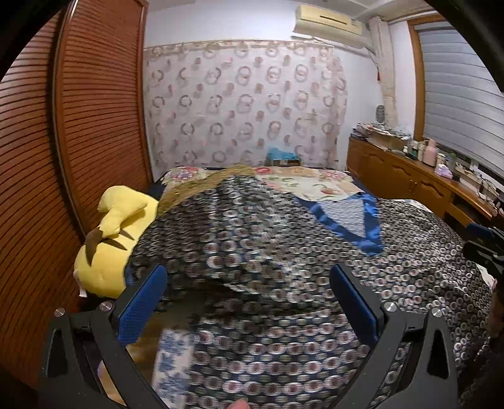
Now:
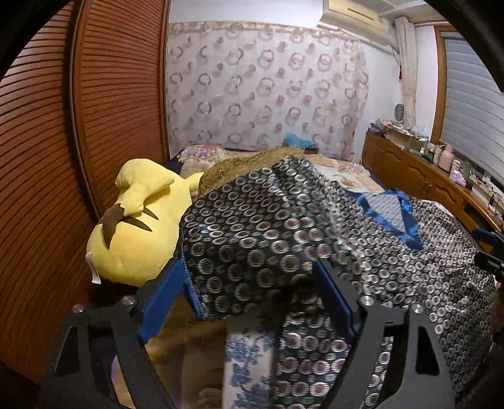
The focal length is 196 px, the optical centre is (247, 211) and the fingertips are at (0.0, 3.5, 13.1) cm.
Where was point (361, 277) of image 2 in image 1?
[288, 284]
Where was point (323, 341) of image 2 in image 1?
[237, 342]
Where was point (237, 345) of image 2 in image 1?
[167, 338]
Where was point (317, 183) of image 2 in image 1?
[254, 198]
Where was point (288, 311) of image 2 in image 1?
[204, 312]
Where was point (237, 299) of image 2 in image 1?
[159, 299]
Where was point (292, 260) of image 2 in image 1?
[195, 268]
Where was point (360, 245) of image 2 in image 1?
[302, 254]
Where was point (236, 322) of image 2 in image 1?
[165, 320]
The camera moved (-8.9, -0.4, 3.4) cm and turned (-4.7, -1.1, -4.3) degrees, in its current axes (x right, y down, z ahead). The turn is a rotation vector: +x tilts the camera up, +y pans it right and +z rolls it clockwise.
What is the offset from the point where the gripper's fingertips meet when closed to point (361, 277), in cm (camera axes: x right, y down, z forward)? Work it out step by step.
Match in image 1: (288, 284)
Lens distortion: too large to triangulate
Depth ~ 19.1 cm
Right of the camera ~ 13.5 cm
Down from the camera ~ 7.7 cm
Offset = (right, down, depth) - fingertips = (13.5, 7.7, 19.1) - (0.0, 3.5, 13.1) = (13.5, 4.2, 6.0) cm
Between the fingers? no
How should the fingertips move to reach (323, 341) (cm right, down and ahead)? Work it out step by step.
Match in image 1: (237, 342)
Lens distortion: too large to triangulate
Depth ~ 14.4 cm
Right of the camera ~ 7.2 cm
Down from the camera ~ 12.3 cm
Offset = (right, down, depth) - fingertips = (7.2, 12.3, 14.4) - (0.0, 3.5, 13.1) = (7.2, 8.8, 1.3) cm
Between the fingers? no
